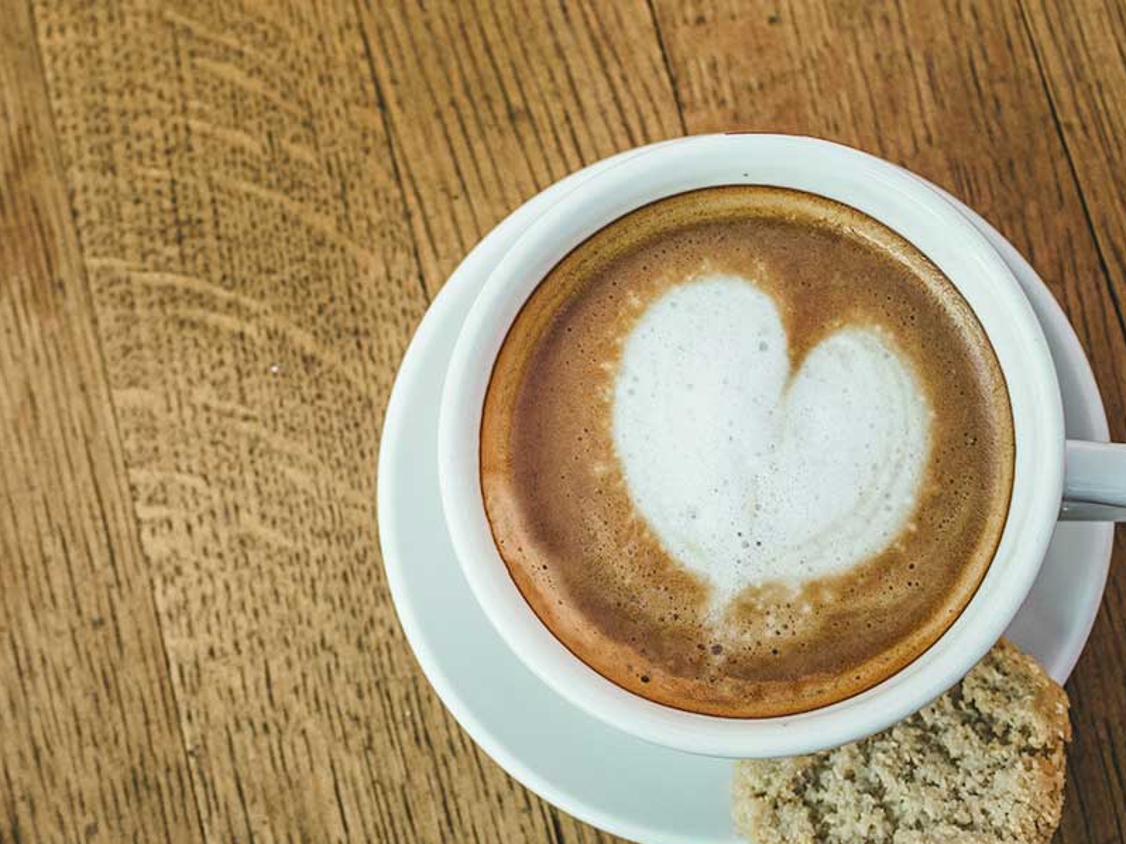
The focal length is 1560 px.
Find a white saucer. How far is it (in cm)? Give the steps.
Location: (551, 721)
Edge pixels: (400, 618), (1109, 559)
Apparent span = √((1109 − 400)² + (618 − 559)²) = 711 px
True span ≈ 13.8 cm
Depth = focal length × true span / apparent span = 1560 × 13.8 / 711 = 30.3 cm
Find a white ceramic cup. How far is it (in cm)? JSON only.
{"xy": [1013, 346], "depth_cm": 27.2}
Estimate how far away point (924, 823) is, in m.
0.294
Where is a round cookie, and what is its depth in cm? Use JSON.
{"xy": [919, 803], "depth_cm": 29.4}
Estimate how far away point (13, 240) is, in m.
0.358
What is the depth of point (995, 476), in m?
0.279
